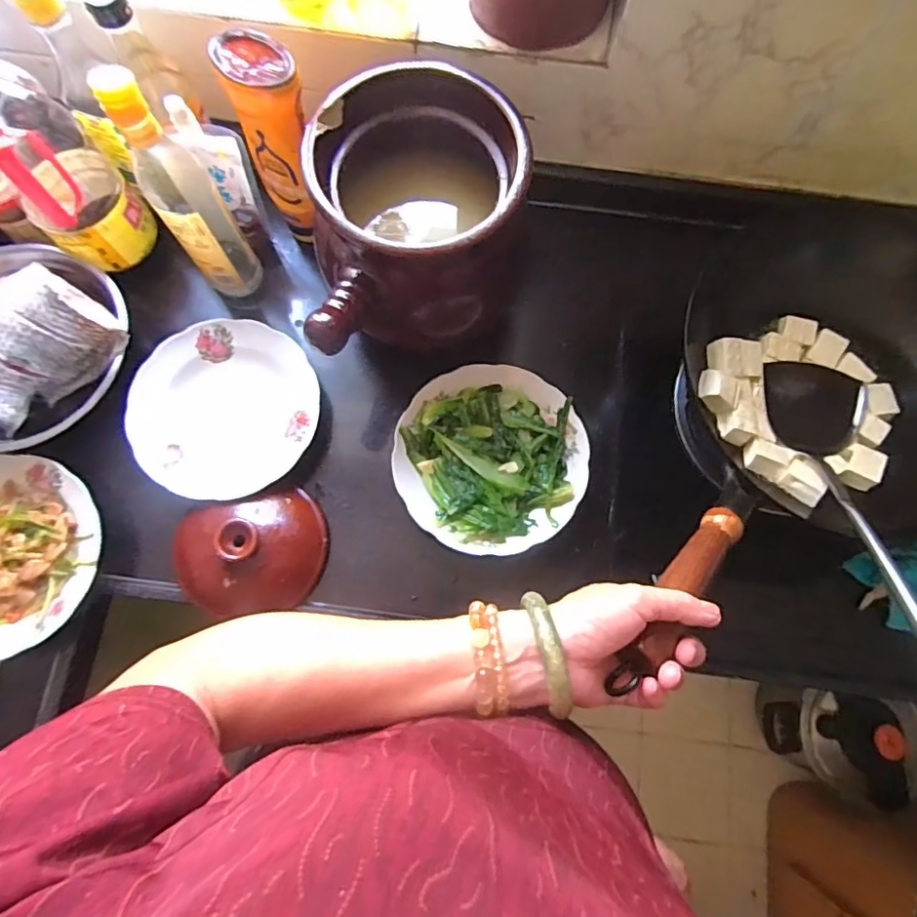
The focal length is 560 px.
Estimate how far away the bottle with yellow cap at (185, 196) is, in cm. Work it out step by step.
Opposite edges: (92, 68), (253, 292)
Physical size: about 26.6 cm
Apparent size = sqrt((253 - 92)^2 + (292 - 68)^2) = 276 px
Depth = focal length * physical size / apparent size = 560 * 26.6 / 276 = 54.0 cm
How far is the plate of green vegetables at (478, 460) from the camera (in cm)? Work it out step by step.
Opposite edges: (390, 460), (589, 460)
Physical size: about 20.9 cm
Apparent size = 589 - 390 = 199 px
Depth = focal length * physical size / apparent size = 560 * 20.9 / 199 = 58.8 cm
